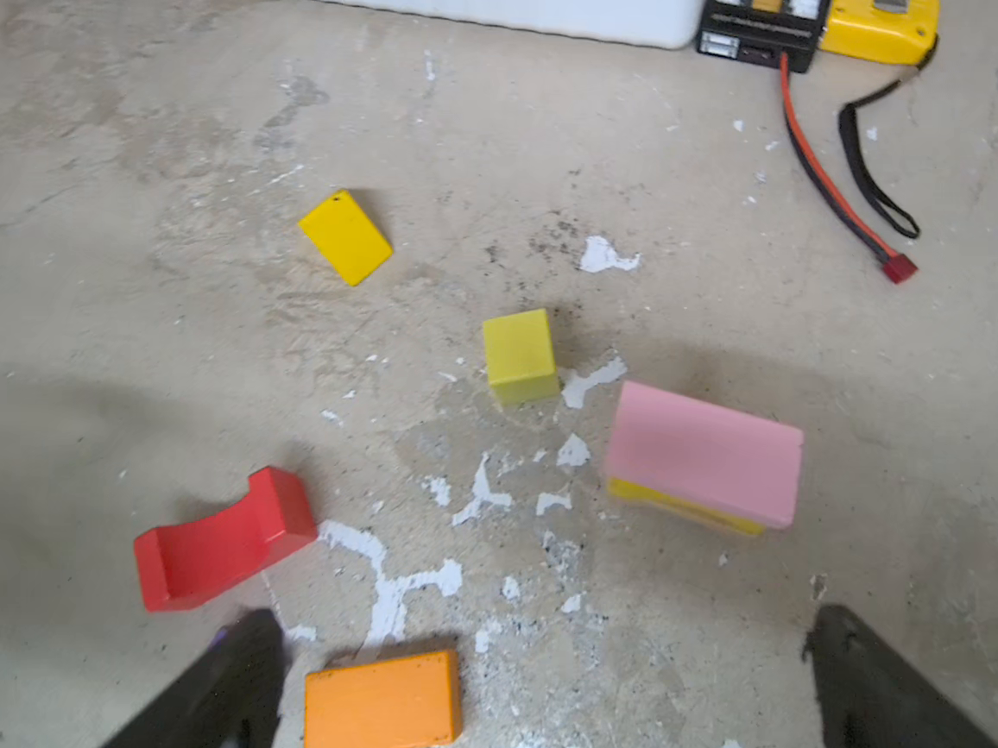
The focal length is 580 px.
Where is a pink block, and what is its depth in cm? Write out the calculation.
Pixel: (715, 455)
Opposite edges: (613, 428), (798, 481)
Size in pixels = √((798 − 613)² + (481 − 428)²) = 192 px
True size ≈ 6.0 cm
Depth = focal length × true size ÷ size in pixels = 580 × 6.0 ÷ 192 = 18.1 cm
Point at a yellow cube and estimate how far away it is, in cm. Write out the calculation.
Pixel: (520, 333)
Opposite edges: (487, 364), (552, 352)
Size in pixels = √((552 − 487)² + (364 − 352)²) = 66 px
True size ≈ 2.9 cm
Depth = focal length × true size ÷ size in pixels = 580 × 2.9 ÷ 66 = 25.5 cm
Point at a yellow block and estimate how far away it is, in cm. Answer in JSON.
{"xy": [335, 225], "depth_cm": 30.7}
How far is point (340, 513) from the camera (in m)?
0.268
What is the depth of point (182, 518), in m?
0.274
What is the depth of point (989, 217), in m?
0.296
